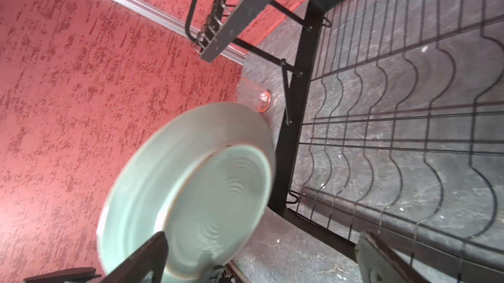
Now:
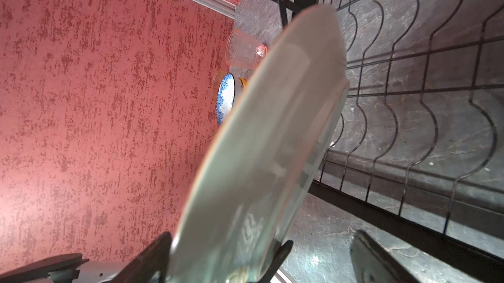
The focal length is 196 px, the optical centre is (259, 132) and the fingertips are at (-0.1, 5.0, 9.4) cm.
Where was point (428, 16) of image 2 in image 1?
[395, 89]
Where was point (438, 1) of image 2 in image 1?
[402, 80]
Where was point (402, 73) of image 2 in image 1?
[378, 131]
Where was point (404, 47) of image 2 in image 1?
[379, 111]
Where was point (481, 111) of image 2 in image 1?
[431, 169]
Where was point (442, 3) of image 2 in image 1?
[404, 82]
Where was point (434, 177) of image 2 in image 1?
[404, 221]
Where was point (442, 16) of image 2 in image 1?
[404, 92]
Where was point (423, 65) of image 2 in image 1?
[392, 127]
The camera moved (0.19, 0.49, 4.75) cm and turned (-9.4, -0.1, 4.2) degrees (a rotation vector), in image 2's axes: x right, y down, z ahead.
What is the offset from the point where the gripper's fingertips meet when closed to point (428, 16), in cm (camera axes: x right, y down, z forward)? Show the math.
In image 1: (395, 89)
Lens distortion: small
Without the rotation = (395, 89) rotated by (9.4, 0.1, -4.2) degrees = (398, 43)
Parallax in x = 398 - 428 = -30 px
Pixels from centre = 398 - 259 = 139 px
Depth = (focal length · move right - pixels from centre · move ahead) / parallax = (196 · 0.19 - 139 · 4.75) / (-30) = (37.24 - 660.25) / (-30) = -623.01 / (-30) = 20.8 cm
Right of the camera ≈ 18.0 cm
Down from the camera ≈ -11.7 cm
From the fingertips = (right, down, depth) - fingertips = (18.0, -11.7, 20.8) - (-0.1, 5.0, 9.4) = (18.1, -16.7, 11.4) cm
Between the fingers? no
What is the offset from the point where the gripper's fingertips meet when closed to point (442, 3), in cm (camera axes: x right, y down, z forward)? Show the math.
In image 1: (404, 82)
Lens distortion: small
Without the rotation = (404, 82) rotated by (9.4, 0.1, -4.2) degrees = (408, 34)
Parallax in x = 408 - 442 = -34 px
Pixels from centre = 408 - 259 = 149 px
Depth = (focal length · move right - pixels from centre · move ahead) / parallax = (196 · 0.19 - 149 · 4.75) / (-34) = (37.24 - 707.75) / (-34) = -670.51 / (-34) = 19.7 cm
Right of the camera ≈ 18.5 cm
Down from the camera ≈ -12.2 cm
From the fingertips = (right, down, depth) - fingertips = (18.5, -12.2, 19.7) - (-0.1, 5.0, 9.4) = (18.6, -17.2, 10.3) cm
Between the fingers? no
